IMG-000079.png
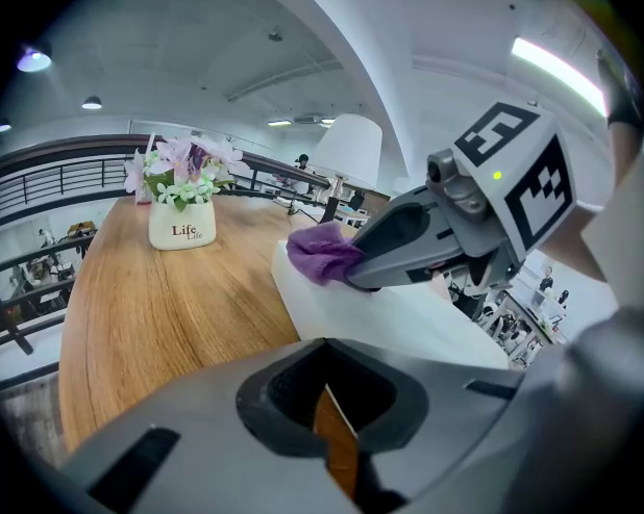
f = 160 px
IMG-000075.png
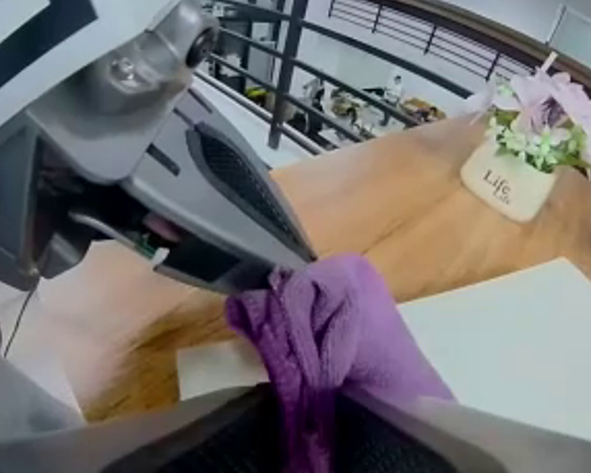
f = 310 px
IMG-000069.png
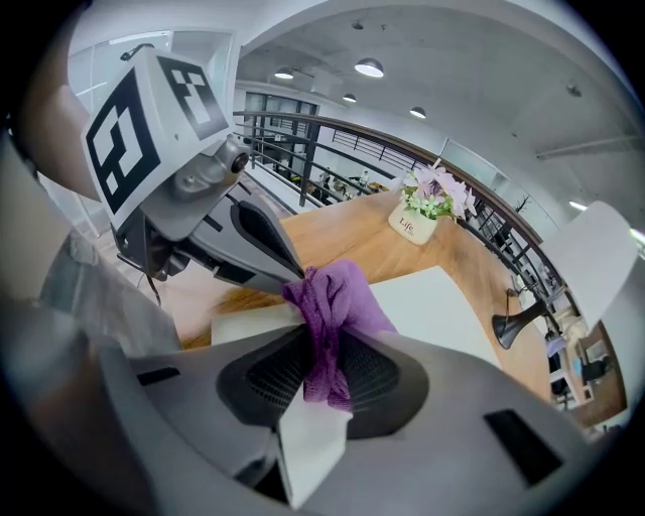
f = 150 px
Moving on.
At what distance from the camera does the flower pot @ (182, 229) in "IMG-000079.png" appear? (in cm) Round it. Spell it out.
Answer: twenty-one centimetres
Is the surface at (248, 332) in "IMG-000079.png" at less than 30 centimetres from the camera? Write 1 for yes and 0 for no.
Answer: 1
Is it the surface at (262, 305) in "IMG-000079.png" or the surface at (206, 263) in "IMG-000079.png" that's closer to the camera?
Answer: the surface at (262, 305) in "IMG-000079.png"
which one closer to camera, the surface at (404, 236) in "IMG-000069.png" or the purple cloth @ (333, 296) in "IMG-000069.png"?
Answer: the purple cloth @ (333, 296) in "IMG-000069.png"
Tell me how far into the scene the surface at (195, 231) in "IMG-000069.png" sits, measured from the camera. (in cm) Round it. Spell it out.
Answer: seven centimetres
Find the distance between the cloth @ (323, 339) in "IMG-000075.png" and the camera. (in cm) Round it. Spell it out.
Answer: ten centimetres
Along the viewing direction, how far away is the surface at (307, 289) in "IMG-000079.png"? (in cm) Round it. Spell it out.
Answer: fifteen centimetres
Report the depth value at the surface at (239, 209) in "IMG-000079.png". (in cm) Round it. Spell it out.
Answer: fifty-three centimetres
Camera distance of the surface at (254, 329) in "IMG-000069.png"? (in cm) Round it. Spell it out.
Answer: eleven centimetres
